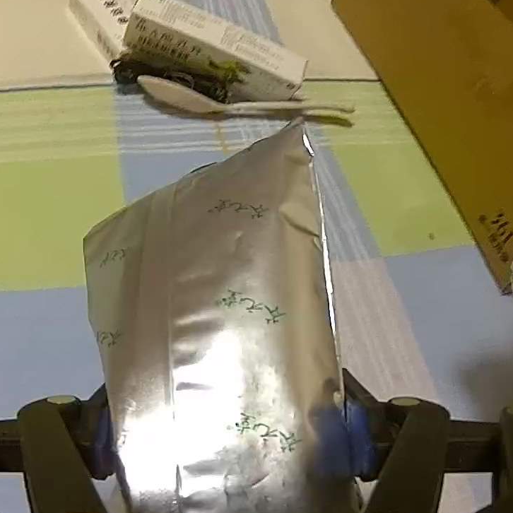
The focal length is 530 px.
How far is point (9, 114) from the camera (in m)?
0.33
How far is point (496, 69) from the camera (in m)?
0.28
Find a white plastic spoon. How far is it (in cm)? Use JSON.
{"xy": [165, 92], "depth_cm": 34.7}
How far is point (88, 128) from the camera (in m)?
0.34
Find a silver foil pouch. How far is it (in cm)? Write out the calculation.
Location: (208, 280)
Opposite edges: (100, 351), (333, 321)
Size in the image = √((333 − 100)² + (351 − 321)²) = 235 px
Physical size ≈ 5.6 cm
Depth = focal length × physical size / size in the image = 530 × 5.6 / 235 = 12.6 cm
